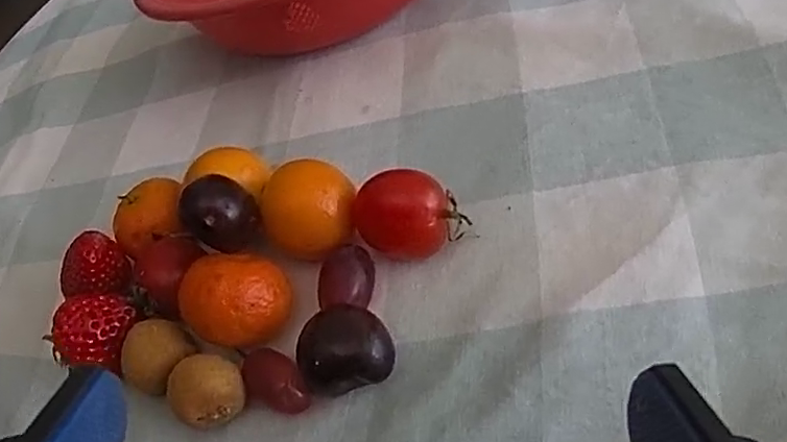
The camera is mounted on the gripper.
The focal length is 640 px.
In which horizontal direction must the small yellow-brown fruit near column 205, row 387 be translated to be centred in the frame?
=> Right.
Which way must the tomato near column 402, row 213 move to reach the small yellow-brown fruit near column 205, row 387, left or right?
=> Left.
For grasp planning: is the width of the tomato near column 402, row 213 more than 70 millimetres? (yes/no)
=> No.
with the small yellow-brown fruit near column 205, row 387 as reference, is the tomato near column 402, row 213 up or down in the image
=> Up.
